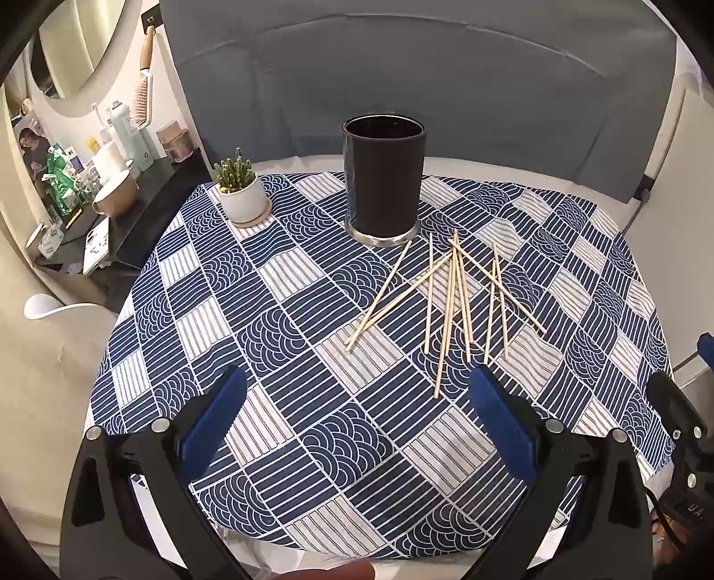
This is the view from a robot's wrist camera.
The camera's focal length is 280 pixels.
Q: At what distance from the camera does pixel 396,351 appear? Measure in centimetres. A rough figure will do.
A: 30
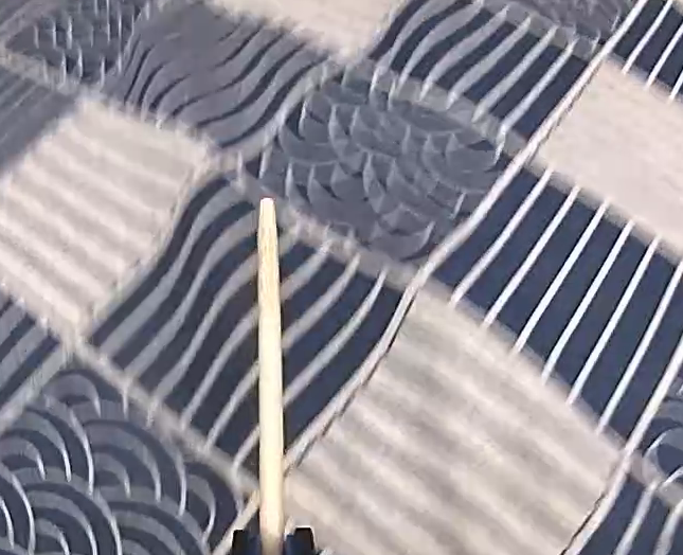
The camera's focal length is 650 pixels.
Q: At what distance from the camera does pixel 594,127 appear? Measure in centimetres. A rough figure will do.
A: 23
